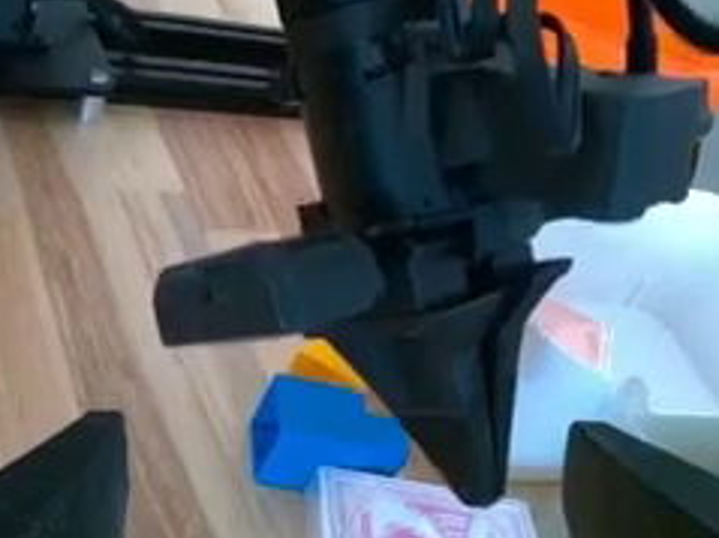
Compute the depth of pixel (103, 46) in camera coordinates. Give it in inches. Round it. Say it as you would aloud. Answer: Twenty-two inches.
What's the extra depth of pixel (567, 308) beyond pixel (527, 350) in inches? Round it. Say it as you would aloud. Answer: Five inches.
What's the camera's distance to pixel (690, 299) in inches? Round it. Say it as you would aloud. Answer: Twenty-two inches.
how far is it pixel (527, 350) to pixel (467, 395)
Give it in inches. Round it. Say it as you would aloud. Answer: Five inches.
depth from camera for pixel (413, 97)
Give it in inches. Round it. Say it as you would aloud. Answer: Eleven inches.
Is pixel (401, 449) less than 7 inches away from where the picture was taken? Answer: No.
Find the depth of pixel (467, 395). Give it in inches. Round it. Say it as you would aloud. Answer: Twelve inches.
